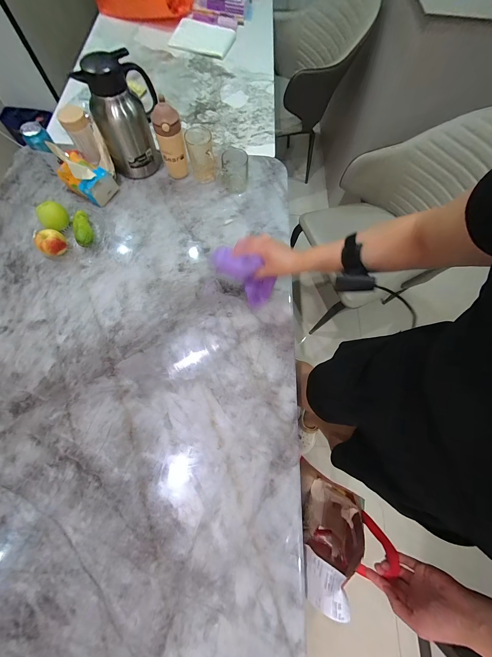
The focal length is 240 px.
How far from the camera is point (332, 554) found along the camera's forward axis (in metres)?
0.735

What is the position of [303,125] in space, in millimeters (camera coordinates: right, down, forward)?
(368, -1302, 1537)

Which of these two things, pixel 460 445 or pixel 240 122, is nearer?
pixel 460 445

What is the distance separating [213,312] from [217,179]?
47.7 cm

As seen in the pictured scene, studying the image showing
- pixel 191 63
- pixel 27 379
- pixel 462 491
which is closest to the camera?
pixel 462 491

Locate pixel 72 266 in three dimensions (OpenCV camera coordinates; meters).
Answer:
(-0.478, -0.172, 0.659)

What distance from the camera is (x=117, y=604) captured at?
44.2 centimetres

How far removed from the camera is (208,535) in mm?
480

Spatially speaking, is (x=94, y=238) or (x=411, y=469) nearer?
(x=411, y=469)

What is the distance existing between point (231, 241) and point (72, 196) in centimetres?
52.9

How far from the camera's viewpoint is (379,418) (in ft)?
1.472

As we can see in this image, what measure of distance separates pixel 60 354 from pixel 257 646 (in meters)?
0.711

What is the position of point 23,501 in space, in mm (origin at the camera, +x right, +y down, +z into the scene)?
(-452, 351, 485)

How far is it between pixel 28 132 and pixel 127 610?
1156mm

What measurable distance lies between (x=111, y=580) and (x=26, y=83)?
236.4 cm

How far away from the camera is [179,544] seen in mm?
472

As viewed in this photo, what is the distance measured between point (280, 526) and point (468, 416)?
40.4 cm

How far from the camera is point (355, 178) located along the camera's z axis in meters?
1.123

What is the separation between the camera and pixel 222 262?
528 mm

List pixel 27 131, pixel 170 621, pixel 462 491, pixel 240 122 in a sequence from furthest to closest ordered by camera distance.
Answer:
1. pixel 240 122
2. pixel 27 131
3. pixel 170 621
4. pixel 462 491

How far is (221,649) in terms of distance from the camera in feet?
1.399

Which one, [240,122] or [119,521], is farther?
[240,122]

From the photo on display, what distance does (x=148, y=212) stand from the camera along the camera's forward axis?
72.9cm
